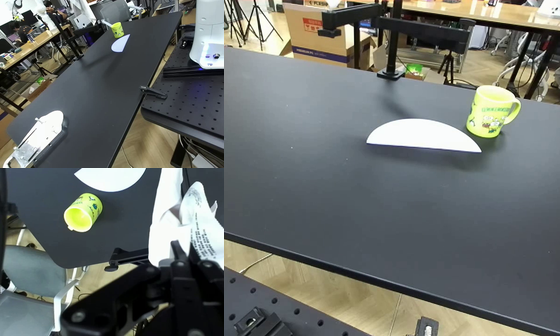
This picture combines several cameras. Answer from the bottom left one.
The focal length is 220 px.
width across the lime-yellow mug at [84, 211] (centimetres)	8.6
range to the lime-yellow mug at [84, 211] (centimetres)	61.7
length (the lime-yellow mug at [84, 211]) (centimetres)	13.0
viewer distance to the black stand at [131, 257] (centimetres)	55.1
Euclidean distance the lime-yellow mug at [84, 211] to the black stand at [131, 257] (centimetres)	19.6
